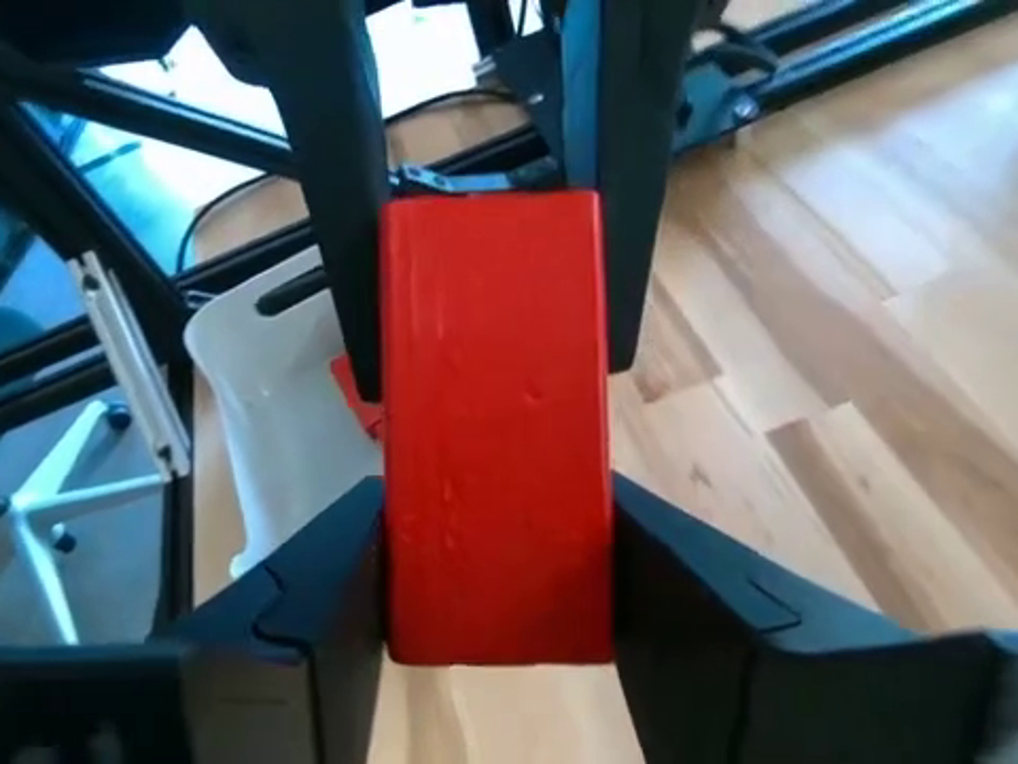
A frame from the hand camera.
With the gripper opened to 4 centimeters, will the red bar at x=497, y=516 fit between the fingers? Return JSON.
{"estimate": true}
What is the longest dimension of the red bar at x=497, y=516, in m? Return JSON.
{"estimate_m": 0.061}
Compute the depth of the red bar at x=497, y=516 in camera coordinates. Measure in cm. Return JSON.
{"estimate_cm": 8.9}
